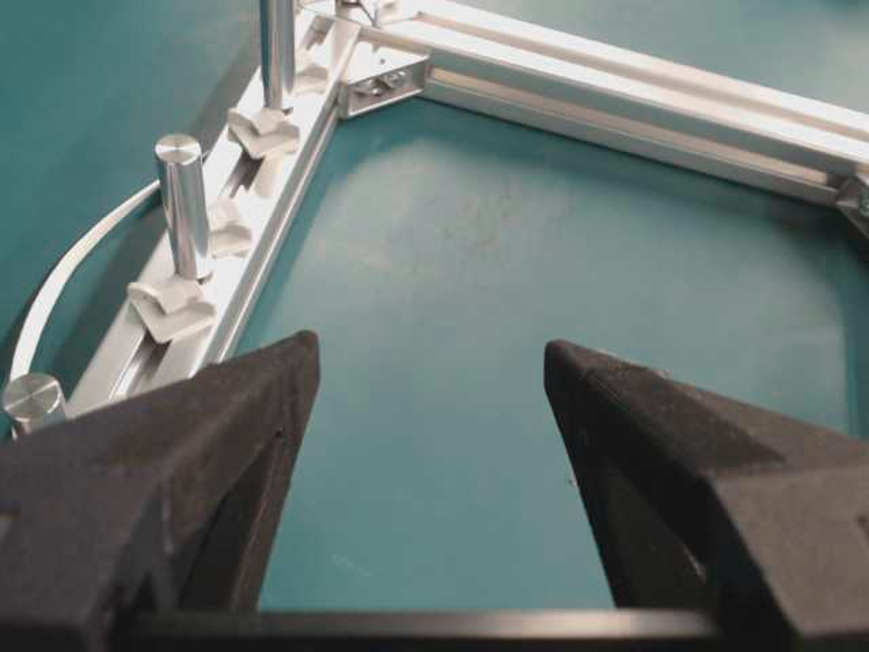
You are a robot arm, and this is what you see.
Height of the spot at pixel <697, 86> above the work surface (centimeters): 3.3
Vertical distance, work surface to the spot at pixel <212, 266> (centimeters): 3.4
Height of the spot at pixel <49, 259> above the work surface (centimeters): 0.0
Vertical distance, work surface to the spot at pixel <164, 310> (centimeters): 3.5
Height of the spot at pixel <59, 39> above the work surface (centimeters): 0.0
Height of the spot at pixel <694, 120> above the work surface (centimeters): 2.8
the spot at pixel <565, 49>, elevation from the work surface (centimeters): 3.2
